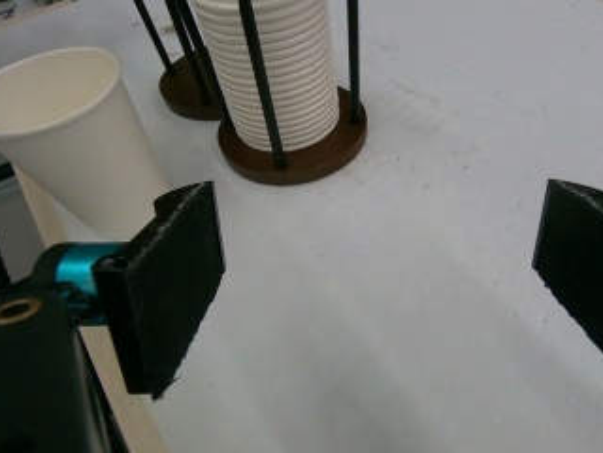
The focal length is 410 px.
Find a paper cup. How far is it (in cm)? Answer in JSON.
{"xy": [48, 108], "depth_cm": 22.7}
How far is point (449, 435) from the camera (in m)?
0.167
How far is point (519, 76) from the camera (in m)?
0.327
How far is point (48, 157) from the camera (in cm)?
18.9
